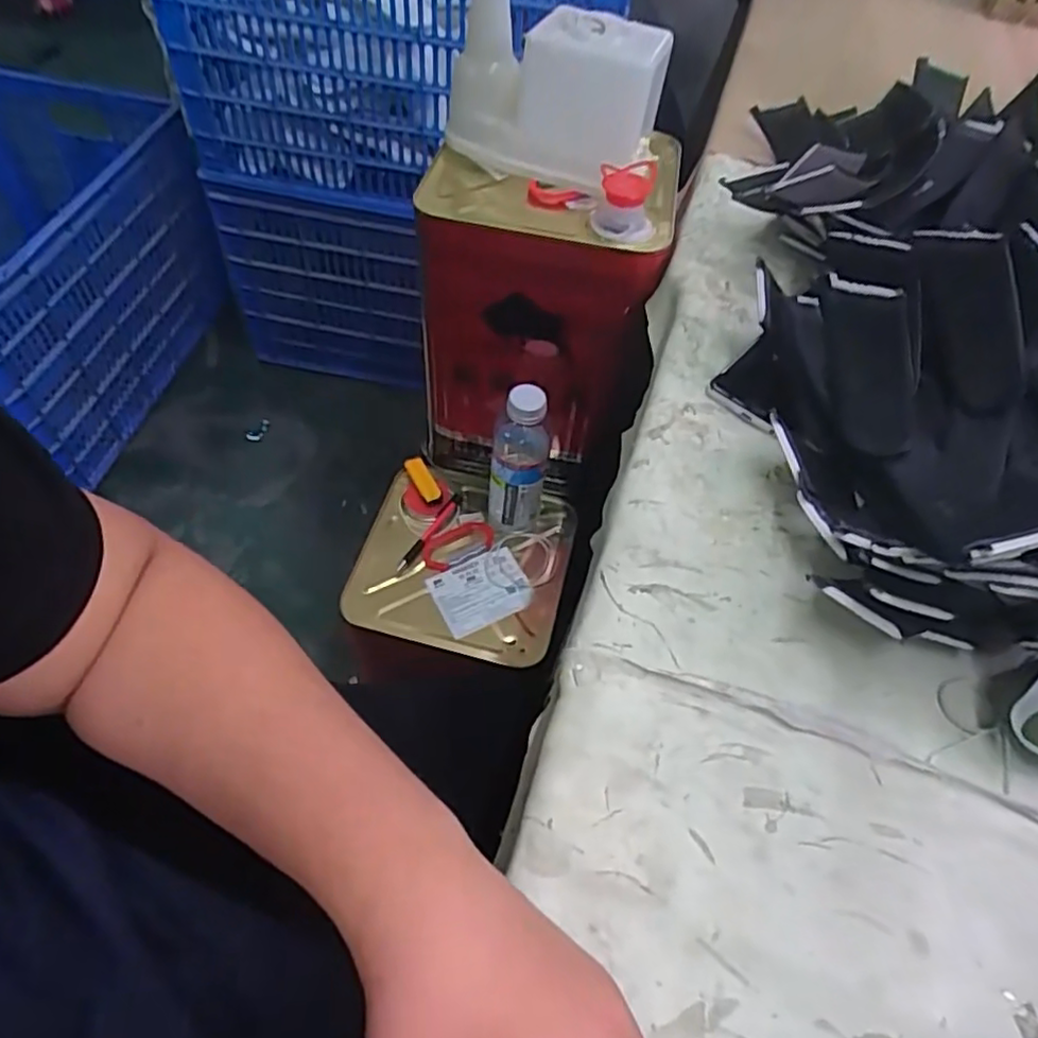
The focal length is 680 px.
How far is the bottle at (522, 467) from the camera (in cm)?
78.1
